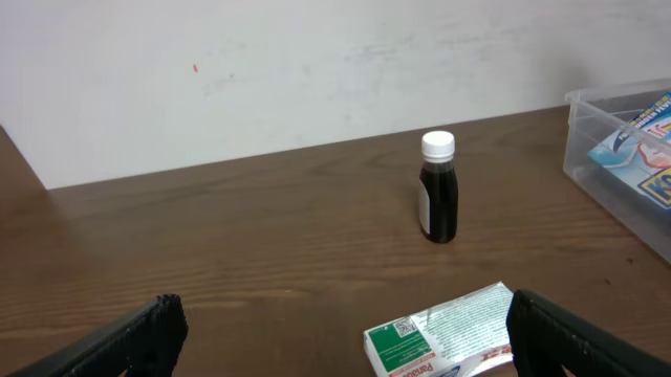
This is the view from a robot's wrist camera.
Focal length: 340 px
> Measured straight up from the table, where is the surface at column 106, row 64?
About 0.195 metres.
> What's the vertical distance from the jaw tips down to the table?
About 0.173 metres.
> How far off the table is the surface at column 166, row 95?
About 0.132 metres.
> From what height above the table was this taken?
About 0.251 metres.
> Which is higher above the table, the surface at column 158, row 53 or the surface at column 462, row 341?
The surface at column 158, row 53.
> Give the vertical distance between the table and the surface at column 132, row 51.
About 0.206 metres.
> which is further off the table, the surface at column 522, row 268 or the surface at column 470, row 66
The surface at column 470, row 66.
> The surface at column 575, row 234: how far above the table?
About 0.000 metres.
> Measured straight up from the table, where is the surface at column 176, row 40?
About 0.209 metres.
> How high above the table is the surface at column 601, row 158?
About 0.051 metres.
